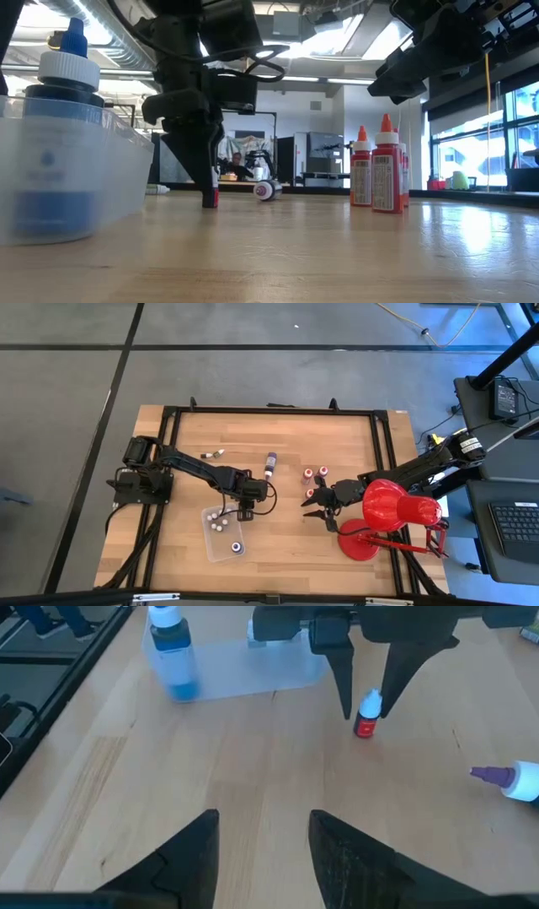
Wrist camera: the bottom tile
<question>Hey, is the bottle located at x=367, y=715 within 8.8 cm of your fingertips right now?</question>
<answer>No.</answer>
